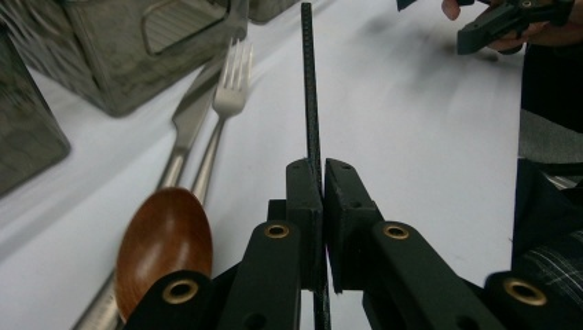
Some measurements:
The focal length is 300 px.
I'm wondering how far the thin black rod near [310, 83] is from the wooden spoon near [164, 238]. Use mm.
Approx. 98 mm
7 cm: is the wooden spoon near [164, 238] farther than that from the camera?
Yes
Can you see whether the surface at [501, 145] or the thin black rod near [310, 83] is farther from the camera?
The surface at [501, 145]
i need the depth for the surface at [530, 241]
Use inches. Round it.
Approx. 11 in
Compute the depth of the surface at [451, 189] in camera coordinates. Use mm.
Approx. 218 mm
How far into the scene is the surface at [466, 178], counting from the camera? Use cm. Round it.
Approx. 23 cm
